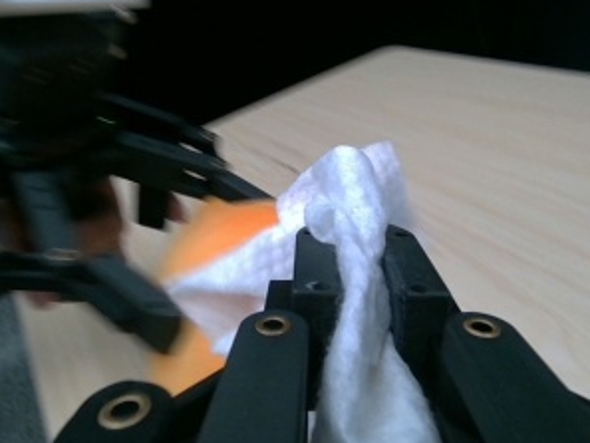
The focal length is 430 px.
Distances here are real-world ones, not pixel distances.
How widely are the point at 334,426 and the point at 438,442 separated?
0.015m

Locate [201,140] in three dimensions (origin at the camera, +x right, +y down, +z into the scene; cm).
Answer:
(-4.4, -3.8, 20.4)

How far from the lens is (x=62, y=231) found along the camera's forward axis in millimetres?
148

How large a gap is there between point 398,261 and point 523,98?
0.464 metres

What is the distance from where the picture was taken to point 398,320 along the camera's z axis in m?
0.076

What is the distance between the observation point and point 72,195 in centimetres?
19.0

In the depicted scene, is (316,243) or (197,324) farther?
(197,324)

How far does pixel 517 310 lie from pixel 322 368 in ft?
0.710

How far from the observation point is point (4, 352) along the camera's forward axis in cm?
127.7

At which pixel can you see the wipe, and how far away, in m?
[354,275], 0.083 m

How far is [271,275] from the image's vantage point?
10.4 centimetres

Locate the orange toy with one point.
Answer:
(219, 233)

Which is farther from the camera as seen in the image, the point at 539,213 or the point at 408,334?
the point at 539,213

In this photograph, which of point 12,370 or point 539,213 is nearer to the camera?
point 539,213

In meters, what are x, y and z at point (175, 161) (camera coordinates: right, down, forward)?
(-0.051, -0.026, 0.189)

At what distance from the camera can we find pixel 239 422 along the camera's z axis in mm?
51

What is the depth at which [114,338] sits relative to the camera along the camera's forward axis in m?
0.294

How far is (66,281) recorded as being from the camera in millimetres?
142

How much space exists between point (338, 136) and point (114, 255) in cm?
36.4
